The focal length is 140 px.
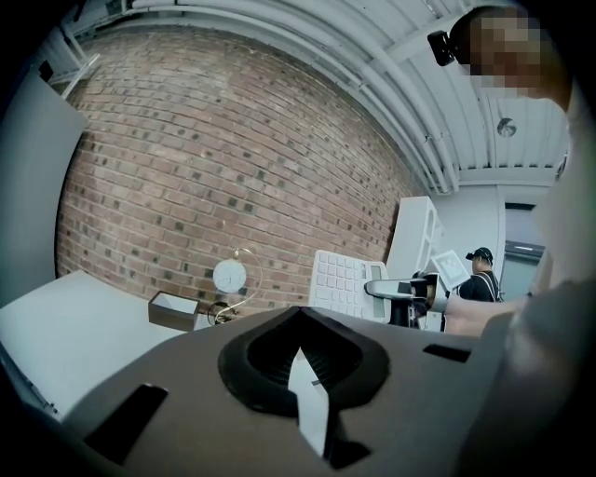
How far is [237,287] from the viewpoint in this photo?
0.504 m

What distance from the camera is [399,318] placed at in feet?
0.625

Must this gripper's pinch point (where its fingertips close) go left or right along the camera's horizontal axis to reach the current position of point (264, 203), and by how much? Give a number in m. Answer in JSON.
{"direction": "left", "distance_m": 0.178}

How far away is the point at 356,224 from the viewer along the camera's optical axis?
96.3 cm

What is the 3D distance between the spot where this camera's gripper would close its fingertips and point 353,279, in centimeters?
15.0

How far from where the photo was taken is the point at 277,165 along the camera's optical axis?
0.677 metres

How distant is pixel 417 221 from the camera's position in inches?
37.61

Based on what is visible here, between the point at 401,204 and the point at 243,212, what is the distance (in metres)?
1.313

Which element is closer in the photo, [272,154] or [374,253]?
[272,154]

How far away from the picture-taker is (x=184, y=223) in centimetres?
51.9

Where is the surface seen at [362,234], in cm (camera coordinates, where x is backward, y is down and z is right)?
(-100.8, -2.3, 47.6)

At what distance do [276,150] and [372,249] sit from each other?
100.7 centimetres

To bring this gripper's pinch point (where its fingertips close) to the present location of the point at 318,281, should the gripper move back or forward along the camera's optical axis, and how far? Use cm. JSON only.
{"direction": "forward", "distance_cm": 9.9}

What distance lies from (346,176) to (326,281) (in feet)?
2.868

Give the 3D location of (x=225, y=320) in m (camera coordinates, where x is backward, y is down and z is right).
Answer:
(-0.558, 0.385, -0.343)

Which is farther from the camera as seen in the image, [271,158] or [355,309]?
[271,158]

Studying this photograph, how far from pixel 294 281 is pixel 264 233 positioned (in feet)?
1.079

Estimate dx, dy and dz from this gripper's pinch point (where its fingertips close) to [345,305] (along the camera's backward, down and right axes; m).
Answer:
(-0.090, 0.051, 0.062)

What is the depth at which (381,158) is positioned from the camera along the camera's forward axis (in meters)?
1.055

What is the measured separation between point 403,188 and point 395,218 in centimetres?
39.1

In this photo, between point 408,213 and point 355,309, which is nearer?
point 355,309

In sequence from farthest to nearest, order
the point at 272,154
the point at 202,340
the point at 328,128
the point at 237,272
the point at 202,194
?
1. the point at 328,128
2. the point at 272,154
3. the point at 202,194
4. the point at 237,272
5. the point at 202,340

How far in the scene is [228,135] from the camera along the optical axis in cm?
54.9

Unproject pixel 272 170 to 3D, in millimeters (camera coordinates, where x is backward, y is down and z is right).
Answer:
(-667, -337, -137)

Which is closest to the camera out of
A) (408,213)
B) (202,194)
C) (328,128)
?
(202,194)

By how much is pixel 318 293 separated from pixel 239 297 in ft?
2.005

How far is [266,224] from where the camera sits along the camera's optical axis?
0.687 metres
